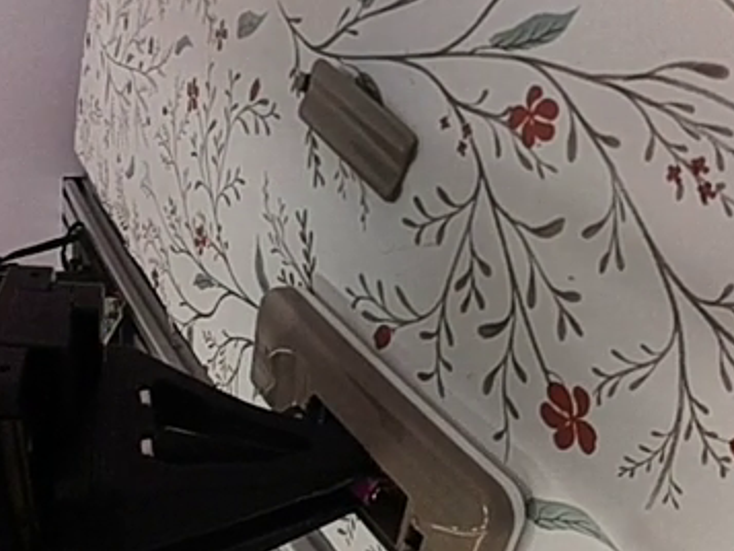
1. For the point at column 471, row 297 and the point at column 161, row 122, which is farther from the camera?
The point at column 161, row 122 is further away.
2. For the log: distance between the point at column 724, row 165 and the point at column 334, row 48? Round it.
It comes to 15 cm.
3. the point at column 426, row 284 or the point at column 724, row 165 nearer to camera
The point at column 724, row 165, I think.
